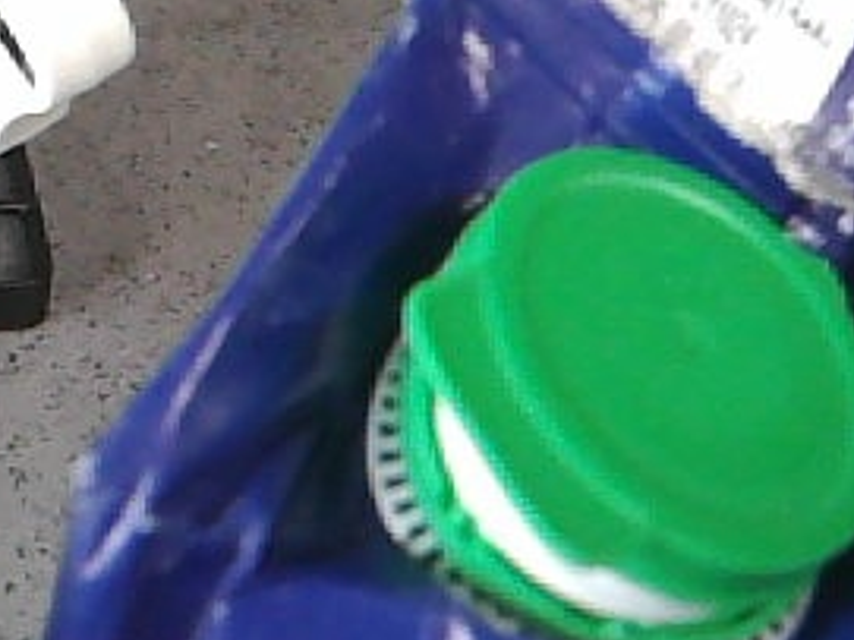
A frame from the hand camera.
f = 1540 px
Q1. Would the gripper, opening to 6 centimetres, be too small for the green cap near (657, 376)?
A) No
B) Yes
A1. A

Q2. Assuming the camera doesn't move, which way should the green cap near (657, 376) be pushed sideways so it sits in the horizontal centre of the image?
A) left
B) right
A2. A

